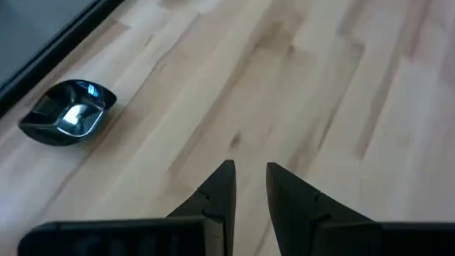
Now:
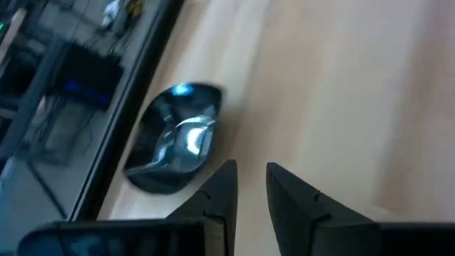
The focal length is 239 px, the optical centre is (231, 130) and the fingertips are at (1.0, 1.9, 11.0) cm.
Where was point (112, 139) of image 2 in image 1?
[12, 90]
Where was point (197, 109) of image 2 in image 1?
[96, 103]
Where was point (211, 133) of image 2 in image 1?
[98, 117]
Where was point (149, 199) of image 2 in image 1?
[33, 144]
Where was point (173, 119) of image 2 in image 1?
[75, 101]
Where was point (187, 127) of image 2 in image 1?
[81, 109]
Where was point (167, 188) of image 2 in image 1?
[51, 141]
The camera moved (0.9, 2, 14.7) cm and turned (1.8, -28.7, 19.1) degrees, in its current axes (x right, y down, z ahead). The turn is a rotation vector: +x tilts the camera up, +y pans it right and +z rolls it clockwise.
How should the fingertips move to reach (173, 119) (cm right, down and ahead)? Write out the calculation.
Same point in image 1: (75, 101)
Lens distortion: small, but the shift is too small to rely on once the turn is undone
Estimated depth ~ 18.5 cm
Right of the camera = (x - centre x) * depth / focal length = (173 - 231) * 18.5 / 239 = -4.5 cm
Down from the camera = (y - centre y) * depth / focal length = (119 - 130) * 18.5 / 239 = -0.9 cm
Offset = (right, down, depth) - fingertips = (-4.5, -0.9, 18.5) - (1.0, 1.9, 11.0) = (-5.5, -2.8, 7.5) cm
Is that point where the fingertips would close? no
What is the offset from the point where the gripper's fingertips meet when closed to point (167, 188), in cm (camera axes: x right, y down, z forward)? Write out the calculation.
Same point in image 1: (51, 141)
Lens distortion: small
Without the rotation = (51, 141) rotated by (-1.8, 28.7, -19.1) degrees = (205, 176)
Parallax in x = 205 - 167 = 38 px
Pixels from centre = 205 - 231 = -26 px
Depth = (focal length * move right - pixels from centre * move ahead) / parallax = (239 * 0.9 - (-26) * 14.7) / 38 = (215.1 - (-382.2)) / 38 = 597.3 / 38 = 15.7 cm
Right of the camera = (x - centre x) * depth / focal length = (167 - 231) * 15.7 / 239 = -4.2 cm
Down from the camera = (y - centre y) * depth / focal length = (188 - 130) * 15.7 / 239 = 3.8 cm
Offset = (right, down, depth) - fingertips = (-4.2, 3.8, 15.7) - (1.0, 1.9, 11.0) = (-5.2, 1.9, 4.7) cm
Is that point where the fingertips would close? no
